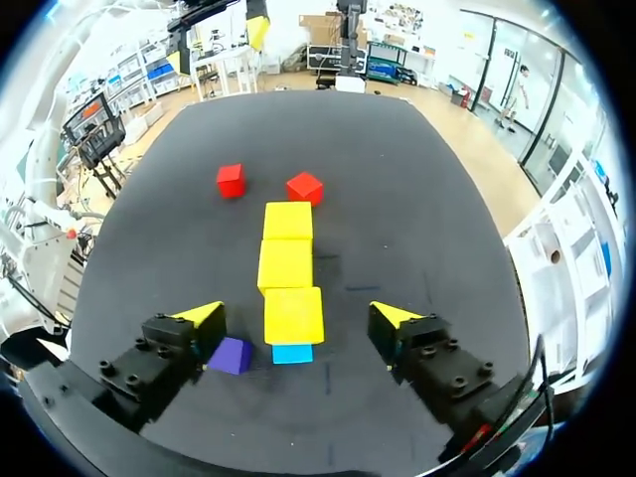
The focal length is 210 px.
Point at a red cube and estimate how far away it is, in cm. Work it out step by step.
Position in the image: (303, 188)
Edges: (287, 183), (322, 192)
Span in the image = sqrt((322 - 287)^2 + (192 - 183)^2) = 36 px
Physical span: about 4.2 cm
Depth = focal length * physical span / span in the image = 210 * 4.2 / 36 = 24.5 cm
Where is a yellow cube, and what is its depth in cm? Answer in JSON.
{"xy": [292, 308], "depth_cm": 10.5}
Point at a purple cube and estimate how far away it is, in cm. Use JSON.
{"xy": [231, 358], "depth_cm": 13.6}
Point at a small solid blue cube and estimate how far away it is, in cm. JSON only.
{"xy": [283, 353], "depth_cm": 14.1}
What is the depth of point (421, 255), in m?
0.217
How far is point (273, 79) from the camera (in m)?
2.737
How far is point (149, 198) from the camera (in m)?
0.273
